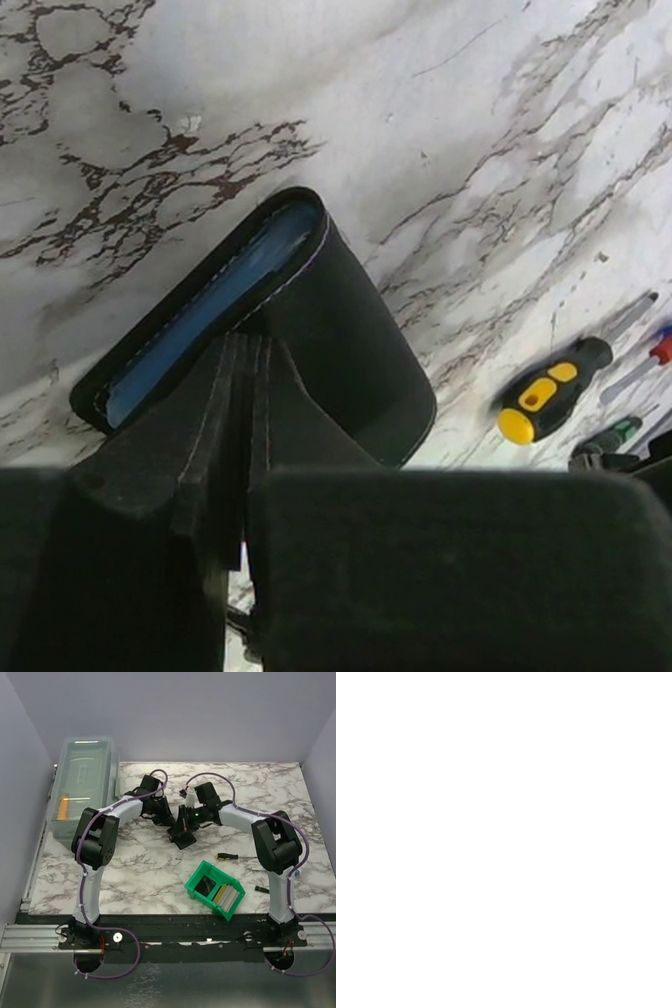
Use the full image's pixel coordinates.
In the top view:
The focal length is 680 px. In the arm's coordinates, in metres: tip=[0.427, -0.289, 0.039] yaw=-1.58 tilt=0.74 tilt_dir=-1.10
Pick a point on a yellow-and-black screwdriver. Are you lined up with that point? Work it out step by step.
Yellow-and-black screwdriver: at (551, 388)
Spot straight below the gripper: (198, 310)
Gap right in the picture ~ 0.177 m
Gap up in the picture ~ -0.116 m
Picture right, in the arm's axes = (cos(yaw), sin(yaw)) = (cos(-1.58), sin(-1.58)) = (-0.009, -1.000)
Picture up, in the arm's axes = (-sin(yaw), cos(yaw)) = (1.000, -0.009)
Move = gap right * picture right + gap up * picture up = 0.177 * (-0.009, -1.000) + (-0.116) * (1.000, -0.009) = (-0.118, -0.176) m
Target = tip + move = (0.427, -0.289) + (-0.118, -0.176) = (0.309, -0.465) m
Distance to move = sqrt((-0.118)**2 + (-0.176)**2) = 0.212 m
Lined up (within 0.02 m)? 0.212 >= 0.02, so no
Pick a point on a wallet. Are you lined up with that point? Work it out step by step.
Wallet: at (360, 336)
Spot straight below the gripper: (198, 310)
Gap right in the picture ~ 0.035 m
Gap up in the picture ~ -0.013 m
Picture right, in the arm's axes = (cos(yaw), sin(yaw)) = (cos(-1.58), sin(-1.58)) = (-0.009, -1.000)
Picture up, in the arm's axes = (-sin(yaw), cos(yaw)) = (1.000, -0.009)
Move = gap right * picture right + gap up * picture up = 0.035 * (-0.009, -1.000) + (-0.013) * (1.000, -0.009) = (-0.013, -0.035) m
Target = tip + move = (0.427, -0.289) + (-0.013, -0.035) = (0.414, -0.324) m
Distance to move = sqrt((-0.013)**2 + (-0.035)**2) = 0.037 m
Lined up (within 0.02 m)? 0.037 >= 0.02, so no
